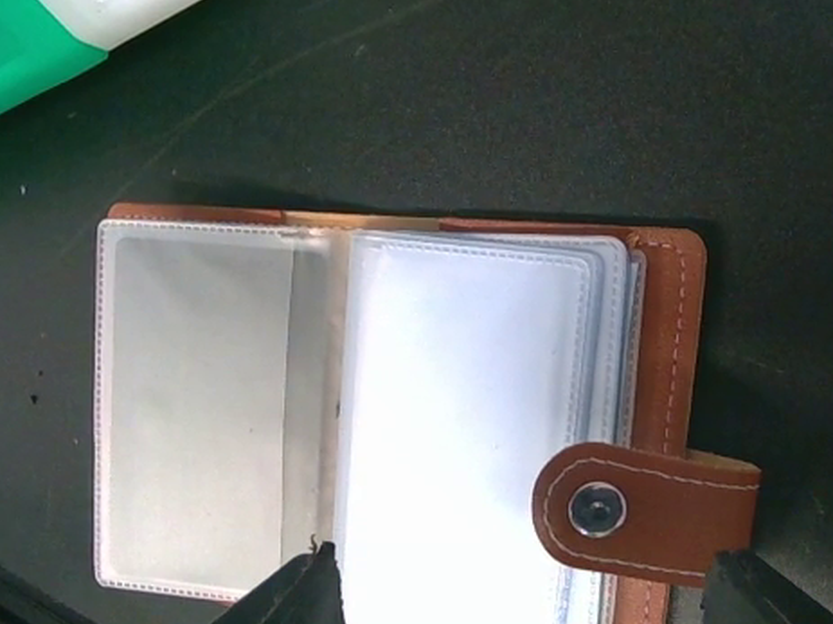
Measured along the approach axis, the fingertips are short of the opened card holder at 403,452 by 5.4 cm.
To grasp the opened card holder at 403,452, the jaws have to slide left.
